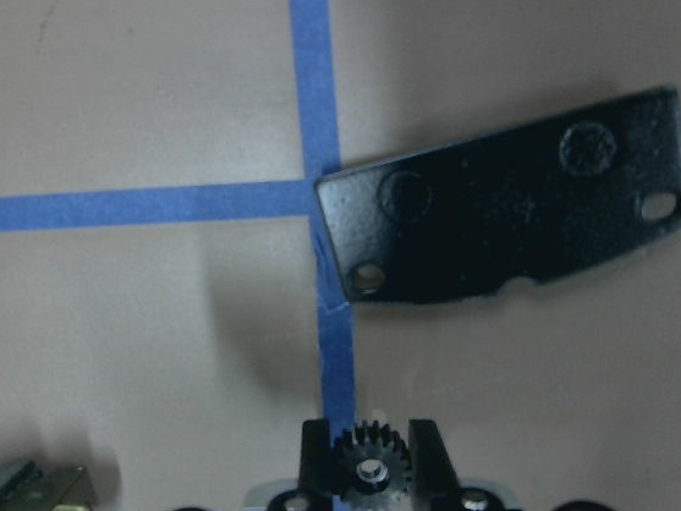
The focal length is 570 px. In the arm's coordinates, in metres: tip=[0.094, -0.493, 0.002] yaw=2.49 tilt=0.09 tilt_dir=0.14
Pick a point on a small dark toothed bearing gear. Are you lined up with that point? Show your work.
Small dark toothed bearing gear: pixel (372, 454)
Where the gripper would land: (368, 454)
Error right in the picture: about 0.000 m
Error up in the picture: about 0.006 m
Picture right, in the arm's axes = (cos(yaw), sin(yaw)) = (cos(2.49), sin(2.49)) = (-0.795, 0.606)
Picture up, in the arm's axes = (-sin(yaw), cos(yaw)) = (-0.606, -0.795)
Move = error right * picture right + error up * picture up = 0.000 * (-0.795, 0.606) + 0.006 * (-0.606, -0.795) = (-0.004, -0.005) m
Goal = tip + move = (0.094, -0.493) + (-0.004, -0.005) = (0.090, -0.498) m
Distance to move = sqrt((-0.004)^2 + (-0.005)^2) = 0.006 m
Lined up (within 0.02 m)? 0.006 < 0.02, so yes
